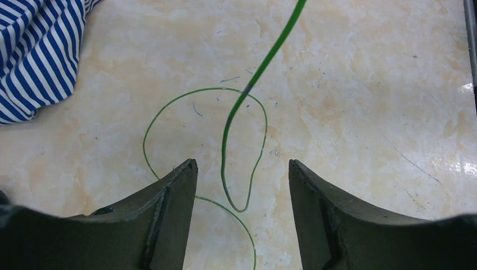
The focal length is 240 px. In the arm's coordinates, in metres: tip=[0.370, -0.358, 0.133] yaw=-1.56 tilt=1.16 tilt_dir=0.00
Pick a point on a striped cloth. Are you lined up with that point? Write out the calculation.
Striped cloth: at (42, 23)
Where the gripper would land if it went straight down: (237, 184)
Error right in the picture ≈ -0.204 m
Error up in the picture ≈ 0.155 m
Picture right, in the arm's axes = (cos(yaw), sin(yaw)) = (cos(-1.56), sin(-1.56)) = (0.011, -1.000)
Picture up, in the arm's axes = (-sin(yaw), cos(yaw)) = (1.000, 0.011)
Move = error right * picture right + error up * picture up = -0.204 * (0.011, -1.000) + 0.155 * (1.000, 0.011) = (0.153, 0.206) m
New position = tip + move = (0.370, -0.358) + (0.153, 0.206) = (0.523, -0.152) m
Distance to move = sqrt(0.153^2 + 0.206^2) = 0.257 m
Lined up (within 0.02 m)? 0.257 >= 0.02, so no
